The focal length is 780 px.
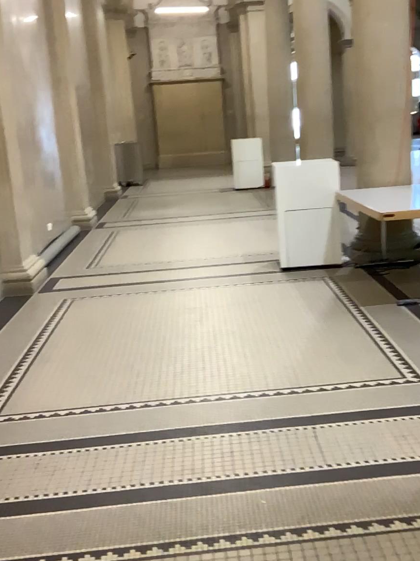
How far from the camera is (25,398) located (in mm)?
4409

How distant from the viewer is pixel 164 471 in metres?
3.38

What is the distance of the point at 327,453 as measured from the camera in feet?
11.2

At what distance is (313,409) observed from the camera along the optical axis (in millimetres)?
3917

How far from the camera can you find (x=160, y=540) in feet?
9.23

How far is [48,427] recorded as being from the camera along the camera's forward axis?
3.99 meters

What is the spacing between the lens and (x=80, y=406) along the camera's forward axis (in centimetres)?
424

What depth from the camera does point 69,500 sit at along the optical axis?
10.5 feet

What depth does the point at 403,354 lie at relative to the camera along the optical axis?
4.57 m
